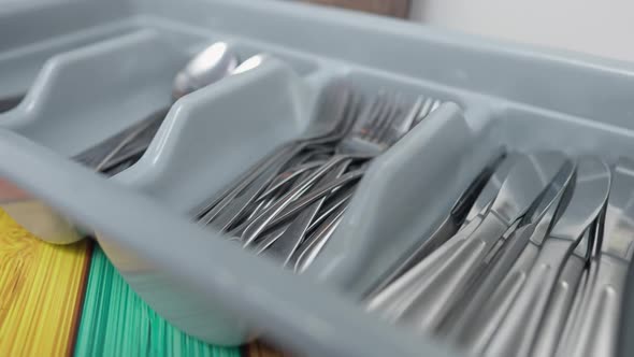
1. Looking at this photo, what's the depth of the stainless steel spoon at (x=148, y=126), in centimeters?
49.7 centimetres
